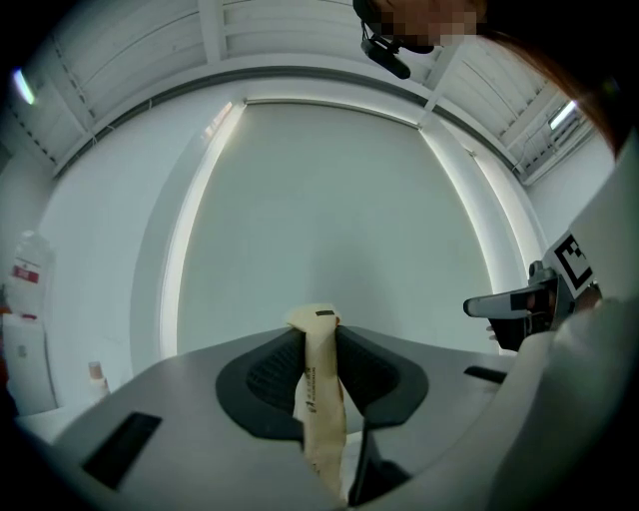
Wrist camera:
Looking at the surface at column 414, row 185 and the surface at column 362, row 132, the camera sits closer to the surface at column 414, row 185.
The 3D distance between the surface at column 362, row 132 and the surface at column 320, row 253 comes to 0.98 m.
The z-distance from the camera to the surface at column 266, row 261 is 0.49 m.
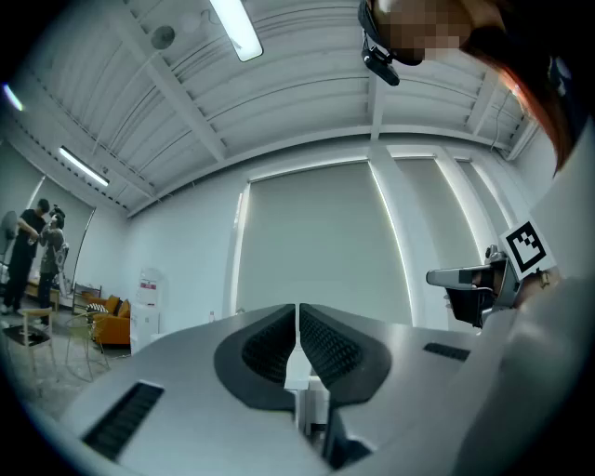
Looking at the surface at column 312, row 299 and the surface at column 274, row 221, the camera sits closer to the surface at column 312, row 299.
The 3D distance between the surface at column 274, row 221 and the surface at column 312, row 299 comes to 0.92 m.
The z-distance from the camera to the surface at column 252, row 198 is 1.79 m.
